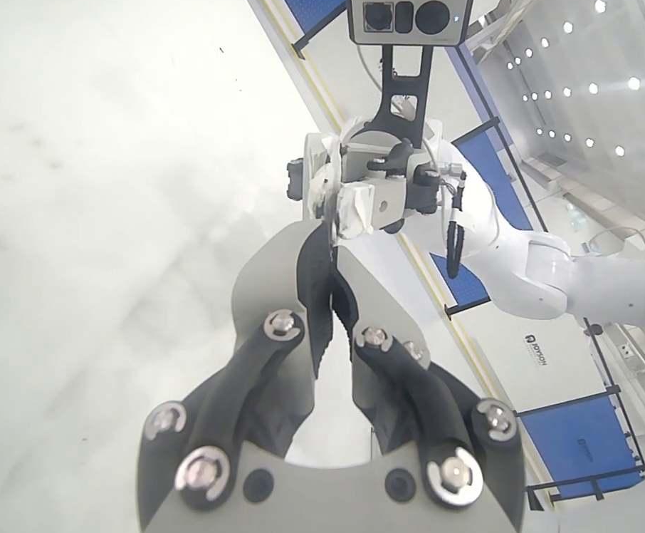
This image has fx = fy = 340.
Depth to the point at (470, 97), please. Answer in a sentence. Answer: Measured from the camera, the point at (470, 97) is 8.8 ft away.
How far away does the point at (396, 464) sit from the point where this was shot? Answer in a sentence. Answer: From the viewpoint of this photo, the point at (396, 464) is 0.2 ft away.
camera to the point at (505, 350) distance pls
Answer in a sentence. Answer: From the lens, the point at (505, 350) is about 11.6 ft away.
Give the depth of the point at (489, 100) relative to the camera. Answer in a sentence. Answer: The depth at the point at (489, 100) is 9.1 ft.
Is the point at (414, 480) less than 0.1 ft away from where the picture was taken? Answer: Nope.
